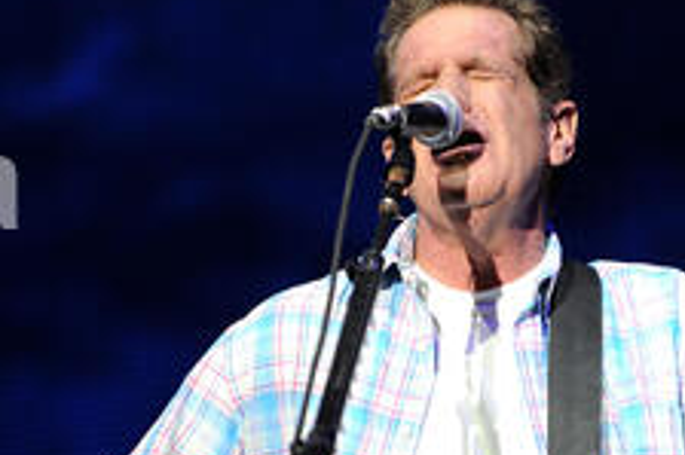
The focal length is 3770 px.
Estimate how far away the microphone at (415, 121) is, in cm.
554.7
